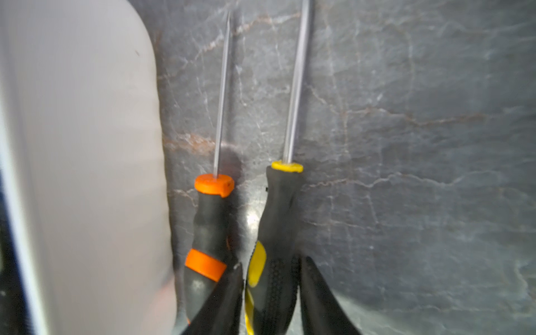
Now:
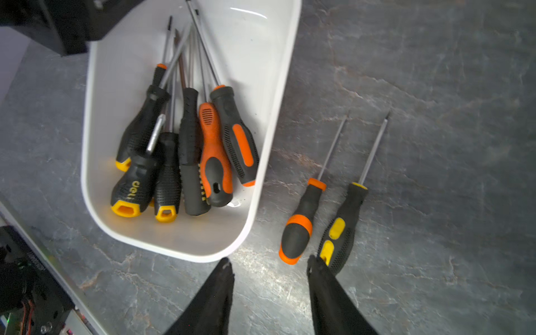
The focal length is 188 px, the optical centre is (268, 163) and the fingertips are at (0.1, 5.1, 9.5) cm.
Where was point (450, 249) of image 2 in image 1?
[515, 247]
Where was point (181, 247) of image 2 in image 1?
out of view
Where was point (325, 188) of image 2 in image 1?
[236, 187]
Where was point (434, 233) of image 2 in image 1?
[472, 220]
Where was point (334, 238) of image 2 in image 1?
[251, 285]
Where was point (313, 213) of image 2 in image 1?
[219, 239]
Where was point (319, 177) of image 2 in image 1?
[215, 171]
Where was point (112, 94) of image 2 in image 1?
out of view
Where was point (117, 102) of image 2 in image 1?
out of view
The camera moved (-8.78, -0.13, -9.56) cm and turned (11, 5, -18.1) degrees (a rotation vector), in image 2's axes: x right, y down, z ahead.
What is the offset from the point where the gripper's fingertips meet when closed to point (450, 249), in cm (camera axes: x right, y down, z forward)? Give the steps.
In image 1: (515, 247)
Lens distortion: small
Without the rotation = (515, 247) rotated by (-11, -5, 18.1) degrees = (463, 360)
Parallax in y = 360 - 249 = 111 px
Pixels from centre = 360 - 163 = 197 px
Depth = (focal length * move down - pixels from centre * move ahead) / parallax = (188 * (-0.13) - 197 * (-9.56)) / 111 = (-24.44 - (-1883.32)) / 111 = 1858.88 / 111 = 16.7 cm
Right of the camera ≈ 16.2 cm
Down from the camera ≈ 7.2 cm
From the fingertips = (right, down, depth) - fingertips = (16.2, 7.2, 16.7) - (0.1, 5.1, 9.5) = (16.1, 2.1, 7.2) cm
Between the fingers? no
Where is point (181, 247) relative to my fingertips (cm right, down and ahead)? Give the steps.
In image 1: out of view, so can't triangulate
Estimated depth ≈ 15.9 cm
Right of the camera ≈ -7.4 cm
Down from the camera ≈ 6.6 cm
From the fingertips = (right, down, depth) - fingertips = (-7.4, 6.6, 15.9) - (0.1, 5.1, 9.5) = (-7.5, 1.5, 6.4) cm
Between the fingers? no
